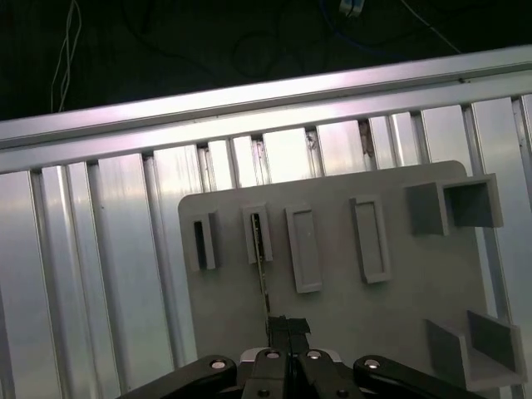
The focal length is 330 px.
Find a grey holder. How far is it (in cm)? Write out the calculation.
Pixel: (485, 359)
Endpoints: (430, 358), (520, 343)
Span in pixels = √((520 − 430)² + (358 − 343)²) = 91 px
True span ≈ 5.5 cm
Depth = focal length × true span ÷ span in pixels = 330 × 5.5 ÷ 91 = 19.9 cm
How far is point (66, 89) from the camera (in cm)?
106.0
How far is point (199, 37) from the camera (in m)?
1.076
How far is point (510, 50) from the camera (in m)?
0.247
